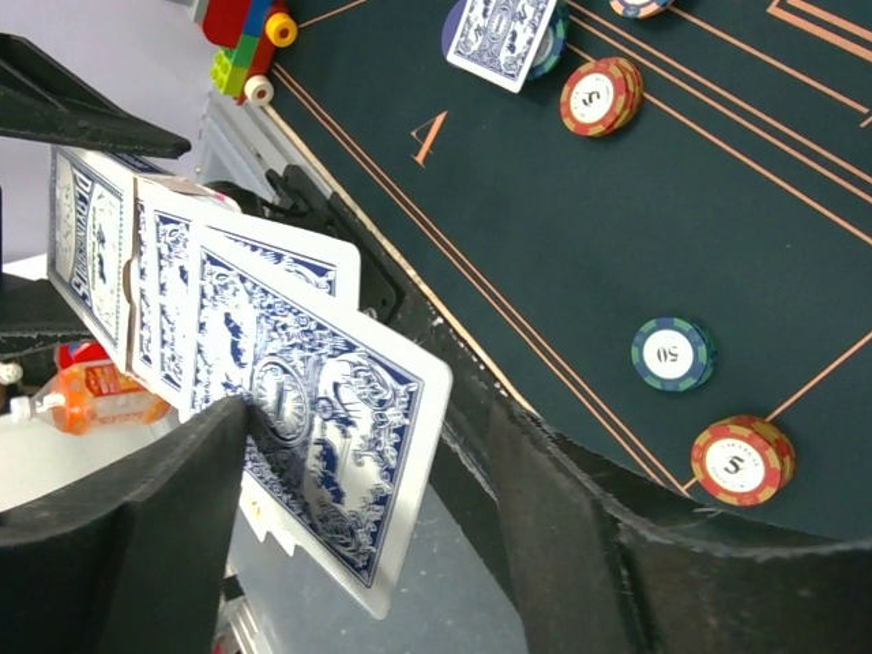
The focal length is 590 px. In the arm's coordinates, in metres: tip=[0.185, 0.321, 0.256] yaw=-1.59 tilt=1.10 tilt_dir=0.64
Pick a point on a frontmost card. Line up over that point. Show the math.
Frontmost card: at (346, 387)
Going straight down, the gripper lands at: (364, 439)
Offset right in the picture ≈ 0.019 m (measured in the arm's xy plane; from this camera angle, the point appears left of the landing spot)
Offset up in the picture ≈ 0.016 m
Picture right, in the arm's axes = (cos(yaw), sin(yaw)) = (cos(-1.59), sin(-1.59)) = (-0.019, -1.000)
Picture up, in the arm's axes = (-sin(yaw), cos(yaw)) = (1.000, -0.019)
Move = offset right × picture right + offset up × picture up = 0.019 × (-0.019, -1.000) + 0.016 × (1.000, -0.019) = (0.016, -0.019) m
Goal = tip + move = (0.185, 0.321) + (0.016, -0.019) = (0.201, 0.302) m
Distance to move = √(0.016² + (-0.019)²) = 0.025 m
Lined up before the move (within 0.02 m)? 0.025 ≥ 0.02, so no
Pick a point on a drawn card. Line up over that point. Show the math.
Drawn card: at (503, 26)
Going straight down, the gripper lands at: (364, 439)
Offset right in the picture ≈ -0.118 m (measured in the arm's xy plane; from this camera angle, the point appears right of the landing spot)
Offset up in the picture ≈ 0.209 m
Picture right, in the arm's axes = (cos(yaw), sin(yaw)) = (cos(-1.59), sin(-1.59)) = (-0.019, -1.000)
Picture up, in the arm's axes = (-sin(yaw), cos(yaw)) = (1.000, -0.019)
Move = offset right × picture right + offset up × picture up = -0.118 × (-0.019, -1.000) + 0.209 × (1.000, -0.019) = (0.211, 0.114) m
Goal = tip + move = (0.185, 0.321) + (0.211, 0.114) = (0.396, 0.435) m
Distance to move = √(0.211² + 0.114²) = 0.240 m
Lined up before the move (within 0.02 m)? 0.240 ≥ 0.02, so no
